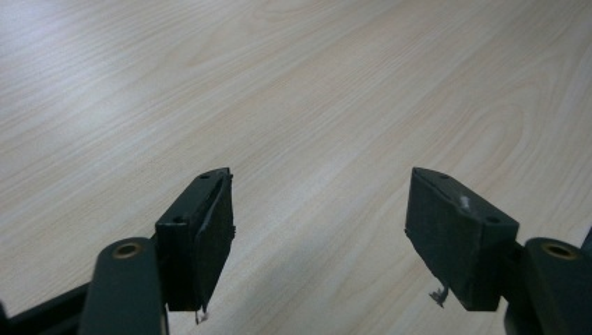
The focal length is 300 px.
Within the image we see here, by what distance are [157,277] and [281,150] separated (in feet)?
0.389

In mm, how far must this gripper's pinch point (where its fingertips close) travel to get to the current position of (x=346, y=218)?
45

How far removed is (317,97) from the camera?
0.198 metres

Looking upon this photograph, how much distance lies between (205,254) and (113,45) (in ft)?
0.703

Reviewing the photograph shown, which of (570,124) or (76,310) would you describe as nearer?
(76,310)

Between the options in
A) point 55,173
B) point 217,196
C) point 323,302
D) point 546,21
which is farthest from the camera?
point 546,21

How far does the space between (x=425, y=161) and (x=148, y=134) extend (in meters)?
0.161

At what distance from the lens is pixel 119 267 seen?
0.064 metres

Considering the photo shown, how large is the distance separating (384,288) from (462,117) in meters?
0.123

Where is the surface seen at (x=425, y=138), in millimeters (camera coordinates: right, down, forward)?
(77, -17, 181)

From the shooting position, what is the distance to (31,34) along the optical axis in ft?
0.744

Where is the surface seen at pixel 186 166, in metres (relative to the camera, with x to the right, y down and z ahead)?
(-0.060, -0.001, 0.165)

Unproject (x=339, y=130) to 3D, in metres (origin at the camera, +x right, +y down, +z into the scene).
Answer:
(0.026, -0.022, 0.183)

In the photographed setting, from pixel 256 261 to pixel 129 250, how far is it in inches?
2.90

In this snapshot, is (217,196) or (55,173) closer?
(217,196)

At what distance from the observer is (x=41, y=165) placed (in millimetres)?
164

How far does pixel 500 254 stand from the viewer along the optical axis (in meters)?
0.063

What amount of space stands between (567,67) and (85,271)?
0.329 meters

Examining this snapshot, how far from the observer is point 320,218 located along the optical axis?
5.94 inches

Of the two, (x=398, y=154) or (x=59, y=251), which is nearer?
(x=59, y=251)

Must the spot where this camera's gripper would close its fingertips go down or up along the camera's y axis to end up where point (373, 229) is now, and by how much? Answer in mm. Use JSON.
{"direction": "down", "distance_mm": 23}

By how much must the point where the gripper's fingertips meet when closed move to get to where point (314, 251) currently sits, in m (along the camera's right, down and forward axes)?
(-0.001, 0.032, 0.028)

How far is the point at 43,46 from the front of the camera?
0.219 meters

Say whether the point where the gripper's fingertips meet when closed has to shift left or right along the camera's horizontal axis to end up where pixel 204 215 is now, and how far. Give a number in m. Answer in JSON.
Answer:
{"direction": "left", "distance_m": 0.034}

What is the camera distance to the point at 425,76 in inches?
8.35

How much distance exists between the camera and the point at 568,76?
21.7 centimetres

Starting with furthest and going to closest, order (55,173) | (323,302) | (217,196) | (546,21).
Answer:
(546,21)
(55,173)
(323,302)
(217,196)
